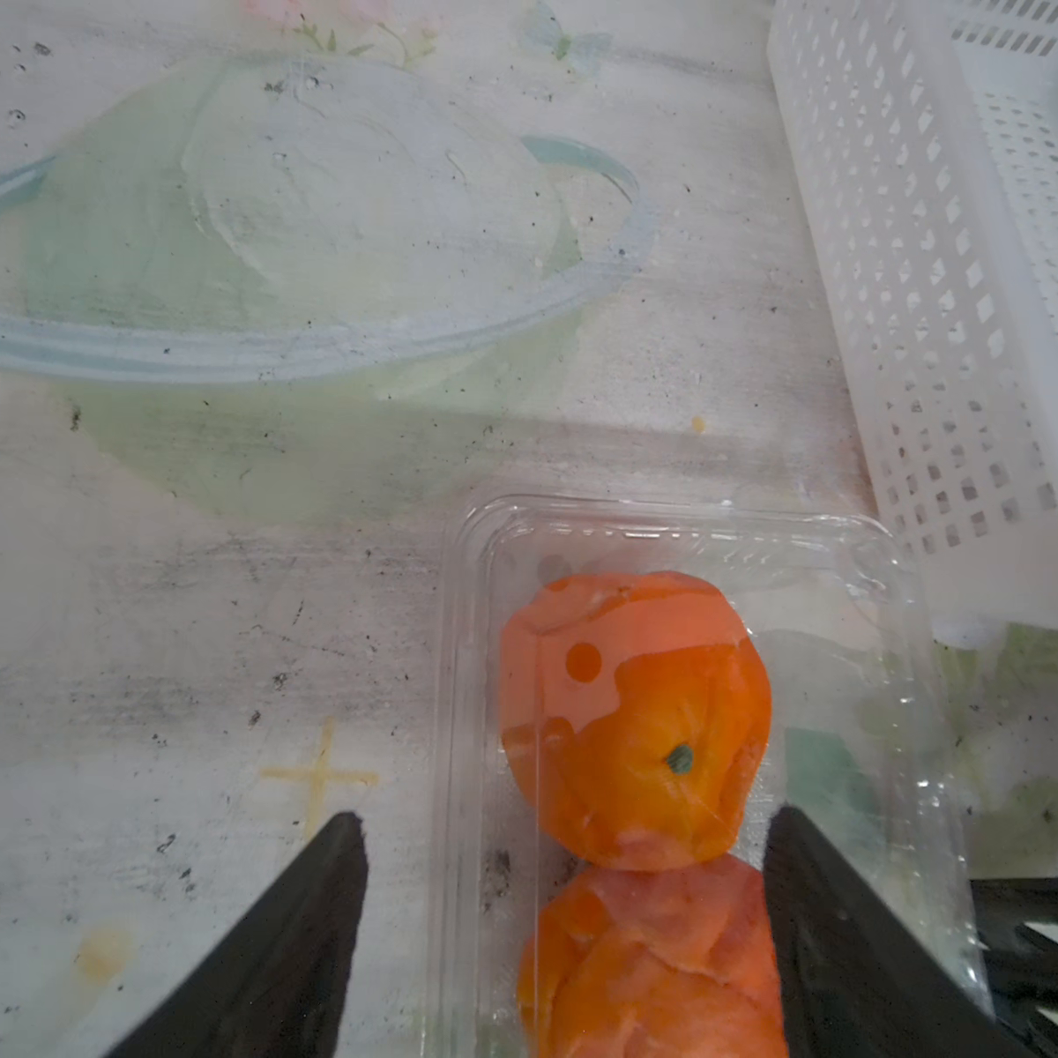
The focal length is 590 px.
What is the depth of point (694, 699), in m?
0.148
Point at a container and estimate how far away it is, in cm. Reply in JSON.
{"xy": [817, 585], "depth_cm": 22.8}
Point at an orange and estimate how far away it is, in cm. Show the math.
Location: (635, 707)
Edge pixels: (501, 726), (769, 717)
Apparent span = √((769 − 501)² + (726 − 717)²) = 268 px
Actual span ≈ 7.1 cm
Distance from the camera = focal length × actual span / apparent span = 590 × 7.1 / 268 = 15.6 cm
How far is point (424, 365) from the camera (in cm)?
21.9
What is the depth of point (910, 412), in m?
0.208
